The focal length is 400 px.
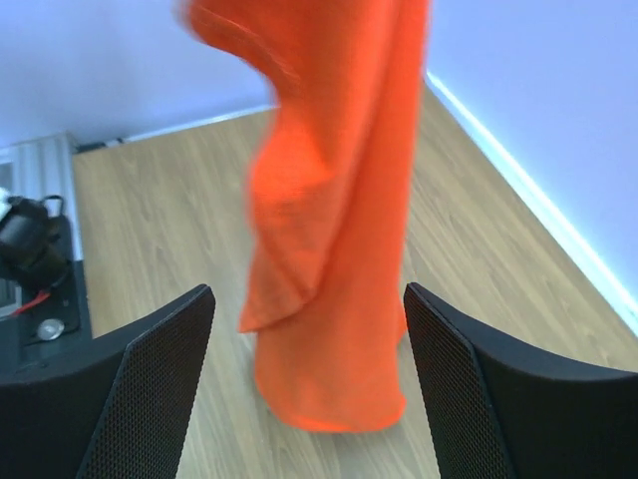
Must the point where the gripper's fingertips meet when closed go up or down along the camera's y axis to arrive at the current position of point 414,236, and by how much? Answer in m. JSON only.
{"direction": "up", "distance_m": 0.029}

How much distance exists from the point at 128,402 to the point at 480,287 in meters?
0.572

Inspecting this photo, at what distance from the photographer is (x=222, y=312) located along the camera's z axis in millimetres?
542

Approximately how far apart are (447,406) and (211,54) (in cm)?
73.4

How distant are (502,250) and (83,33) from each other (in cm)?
73.0

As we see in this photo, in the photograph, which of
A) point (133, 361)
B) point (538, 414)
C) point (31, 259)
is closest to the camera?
point (538, 414)

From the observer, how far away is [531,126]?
669mm

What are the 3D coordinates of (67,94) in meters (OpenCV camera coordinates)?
(-0.424, -0.247, 0.651)

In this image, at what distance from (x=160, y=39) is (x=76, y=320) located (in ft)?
1.504

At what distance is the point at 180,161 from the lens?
678 millimetres

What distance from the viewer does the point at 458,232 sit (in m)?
0.633

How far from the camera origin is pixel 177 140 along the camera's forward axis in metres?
0.703

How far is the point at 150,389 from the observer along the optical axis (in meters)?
0.097

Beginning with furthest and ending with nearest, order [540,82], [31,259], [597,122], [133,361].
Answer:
[540,82], [597,122], [31,259], [133,361]

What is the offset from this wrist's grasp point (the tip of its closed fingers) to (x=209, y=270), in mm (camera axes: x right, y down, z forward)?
(-157, 22, 424)

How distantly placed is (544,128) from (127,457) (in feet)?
2.409

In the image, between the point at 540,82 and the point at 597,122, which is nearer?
the point at 597,122

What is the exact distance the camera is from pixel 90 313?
1.739 feet

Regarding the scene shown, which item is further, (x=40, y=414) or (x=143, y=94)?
(x=143, y=94)

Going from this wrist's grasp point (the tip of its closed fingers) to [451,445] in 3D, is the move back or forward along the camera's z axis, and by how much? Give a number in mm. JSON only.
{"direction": "back", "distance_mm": 50}

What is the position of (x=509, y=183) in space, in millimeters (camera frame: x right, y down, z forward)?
(335, -105, 695)

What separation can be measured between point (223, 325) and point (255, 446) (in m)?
0.156

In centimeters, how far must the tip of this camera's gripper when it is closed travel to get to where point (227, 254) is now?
46.0

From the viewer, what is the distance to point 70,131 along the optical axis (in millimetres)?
703

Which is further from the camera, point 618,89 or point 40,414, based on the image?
point 618,89

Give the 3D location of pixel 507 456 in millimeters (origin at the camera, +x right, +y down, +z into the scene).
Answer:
(33, 38, 69)

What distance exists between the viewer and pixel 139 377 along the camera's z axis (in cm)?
9.1
